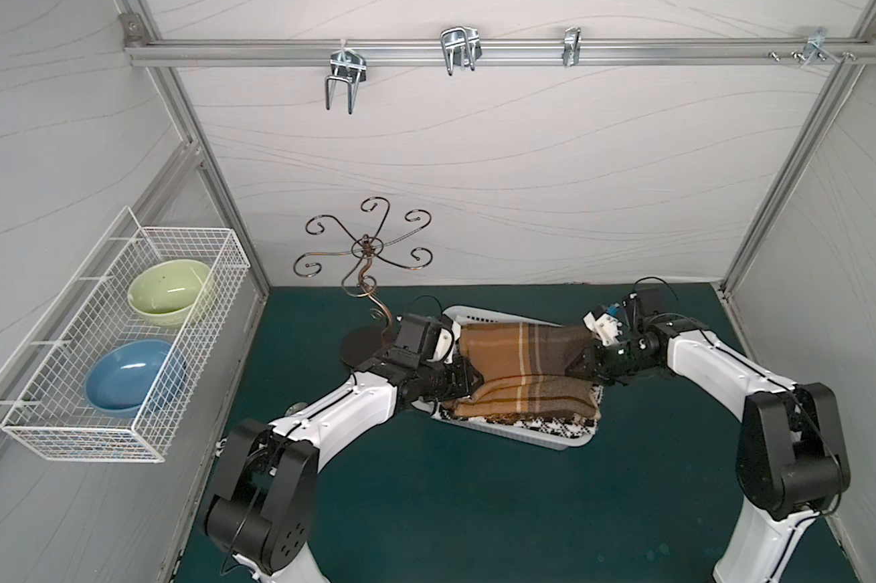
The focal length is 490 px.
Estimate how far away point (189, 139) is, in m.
0.923
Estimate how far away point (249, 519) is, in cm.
46.8
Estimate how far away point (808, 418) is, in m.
0.548
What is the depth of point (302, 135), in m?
0.942
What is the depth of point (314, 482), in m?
0.480
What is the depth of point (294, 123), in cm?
92.8
